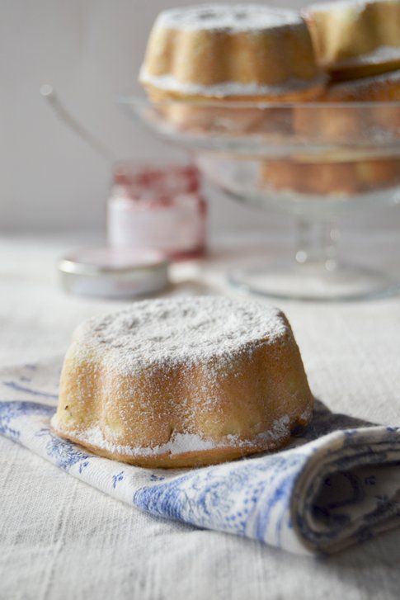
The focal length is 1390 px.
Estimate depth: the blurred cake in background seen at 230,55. 80.2 centimetres
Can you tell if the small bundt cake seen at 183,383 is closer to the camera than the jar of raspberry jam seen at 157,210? yep
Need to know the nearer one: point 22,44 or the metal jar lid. the metal jar lid
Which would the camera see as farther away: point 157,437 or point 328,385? point 328,385
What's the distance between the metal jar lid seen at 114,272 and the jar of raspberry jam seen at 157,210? 9.8 centimetres
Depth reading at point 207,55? 80.4 centimetres
